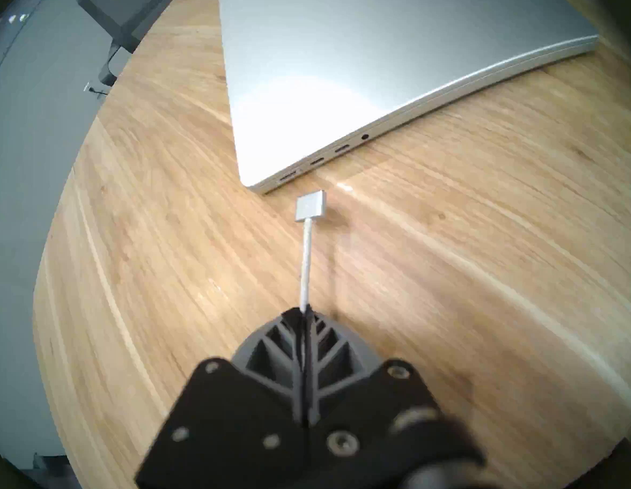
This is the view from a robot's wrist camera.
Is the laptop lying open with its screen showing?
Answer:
No, the laptop is closed.
Which of the two, the spot at (170,232) or the spot at (406,116), is further from the camera?
Answer:
the spot at (170,232)
Say the depth of the spot at (49,198). Answer in inches.
Answer:
about 63.6 in
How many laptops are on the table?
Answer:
One
Check: the spot at (243,26) nearer than 4 in to camera? (yes/no)
Answer:
no
Are the camera and the MacBook located at (373,74) less than 6.9 in apart? (yes/no)
Answer:
yes
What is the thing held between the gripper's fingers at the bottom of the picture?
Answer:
A white charging cable
